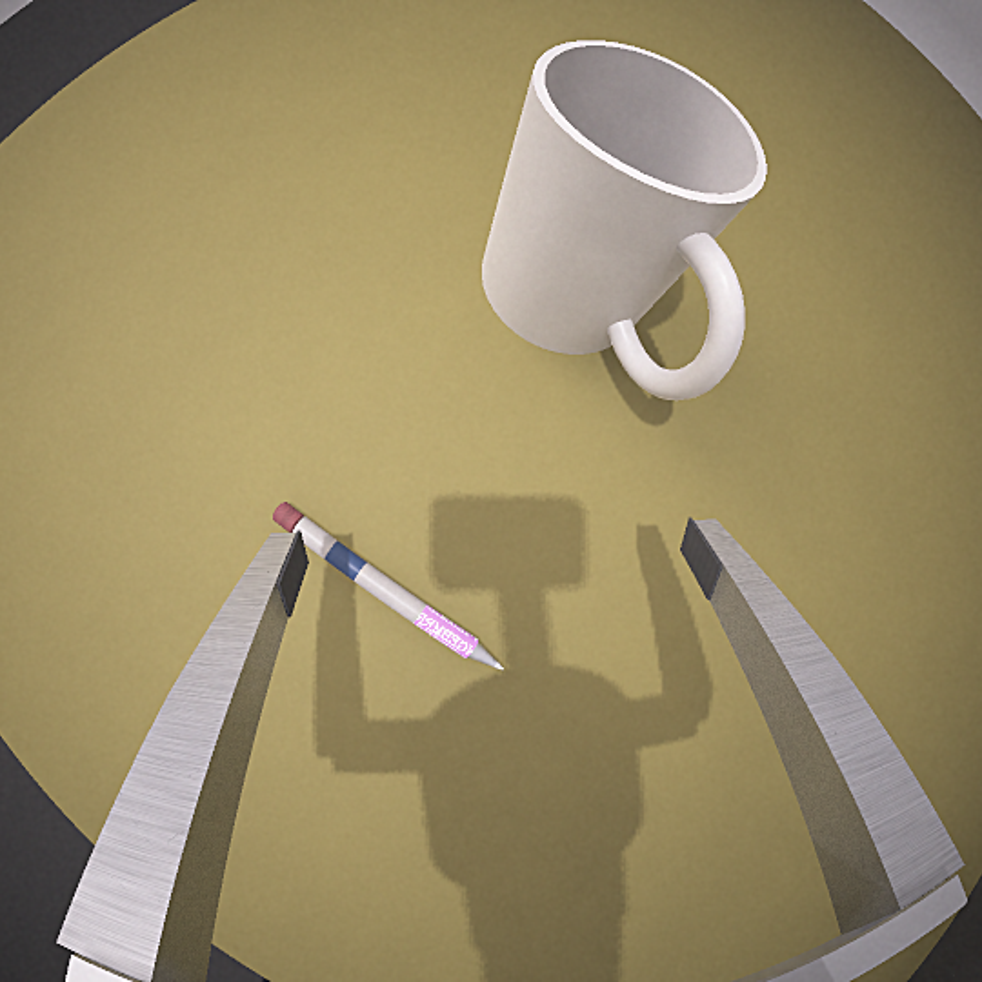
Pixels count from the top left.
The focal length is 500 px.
**what's the forward distance to the pen at pixel [382, 586] from the fingertips along the approach axis
(Unit: mm) A rough figure will do. Just the number.**
25

**find the forward offset of the mug at pixel [615, 219] from the fingertips along the approach axis
(Unit: mm) A rough figure will do. Just the number.**
30

**How far across, left or right, is the mug at pixel [615, 219] from the jaws? (Unit: mm) A rough figure will do.**
right 30

**The gripper must shift which way to line up with the pen at pixel [382, 586], left or right?**
left

**From the TCP, which is closer: point [219, 57] or point [457, 491]?**
point [457, 491]

